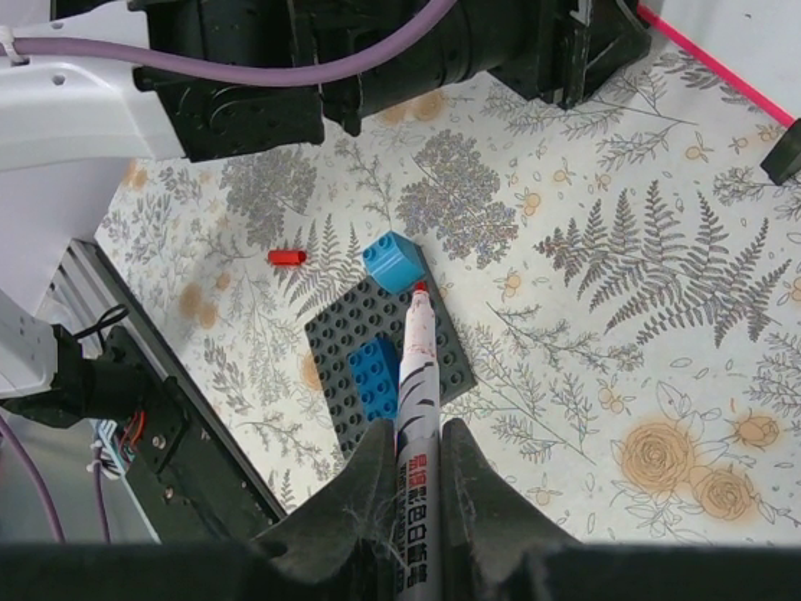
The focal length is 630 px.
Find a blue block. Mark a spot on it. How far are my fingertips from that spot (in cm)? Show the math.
Where the fingertips would meet: pixel (420, 430), depth ≈ 14.9 cm
Blue block: pixel (389, 258), depth ≈ 46.5 cm
Forward = object depth - fingertip depth = 46.5 - 14.9 = 31.6 cm
Right of the fingertips ≈ -2.5 cm
Down from the fingertips ≈ -8.9 cm
Straight-line distance = √(forward² + right² + down²) = √(31.6² + (-2.5)² + (-8.9)²) = 32.9 cm
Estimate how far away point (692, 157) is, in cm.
38.5
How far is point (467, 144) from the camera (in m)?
0.49
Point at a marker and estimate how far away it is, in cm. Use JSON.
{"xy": [424, 375], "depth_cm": 14.9}
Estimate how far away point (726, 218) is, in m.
0.37
